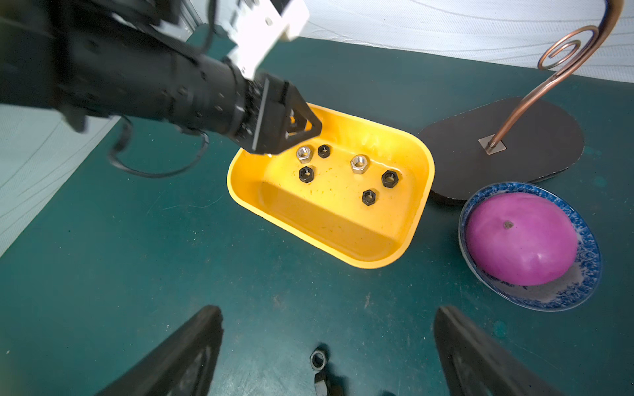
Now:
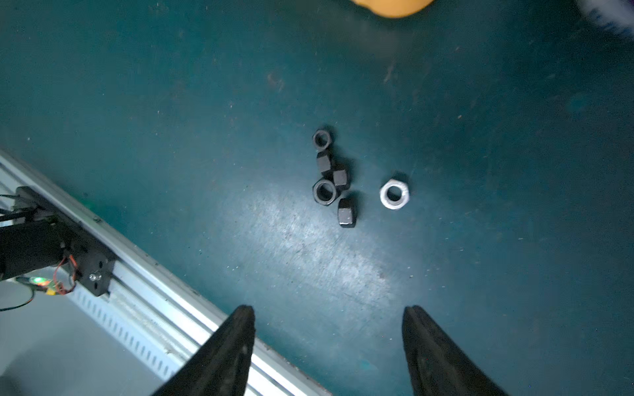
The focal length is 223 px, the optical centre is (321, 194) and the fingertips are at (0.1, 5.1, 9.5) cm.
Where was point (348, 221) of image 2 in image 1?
out of view
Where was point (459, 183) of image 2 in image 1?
out of view
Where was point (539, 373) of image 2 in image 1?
out of view
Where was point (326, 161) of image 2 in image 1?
[323, 386]
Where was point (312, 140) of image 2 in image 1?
[310, 360]
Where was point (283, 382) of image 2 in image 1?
out of view
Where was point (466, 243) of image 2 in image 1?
out of view
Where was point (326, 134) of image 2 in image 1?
[322, 354]
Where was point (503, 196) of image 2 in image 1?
out of view
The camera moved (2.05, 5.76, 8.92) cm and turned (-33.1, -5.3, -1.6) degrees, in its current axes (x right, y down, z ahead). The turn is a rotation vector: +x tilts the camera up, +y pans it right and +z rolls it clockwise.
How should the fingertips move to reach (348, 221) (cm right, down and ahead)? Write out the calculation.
In image 1: out of view, so can't triangulate
Estimated depth ≈ 20.6 cm
Right of the camera = (x − centre x) × depth / focal length = (348 − 321) × 20.6 / 223 = 2.5 cm
Down from the camera = (y − centre y) × depth / focal length = (221 − 194) × 20.6 / 223 = 2.5 cm
From the fingertips = (right, down, depth) − fingertips = (2.5, 2.5, 20.6) − (0.1, 5.1, 9.5) = (2.4, -2.6, 11.1) cm
Would closing now pinch that exact spot? no
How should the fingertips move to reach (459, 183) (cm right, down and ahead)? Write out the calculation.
In image 1: out of view, so can't triangulate
Estimated depth ≈ 19.2 cm
Right of the camera = (x − centre x) × depth / focal length = (459 − 321) × 19.2 / 223 = 11.9 cm
Down from the camera = (y − centre y) × depth / focal length = (183 − 194) × 19.2 / 223 = -0.9 cm
From the fingertips = (right, down, depth) − fingertips = (11.9, -0.9, 19.2) − (0.1, 5.1, 9.5) = (11.8, -6.0, 9.7) cm
Would closing now pinch that exact spot? no
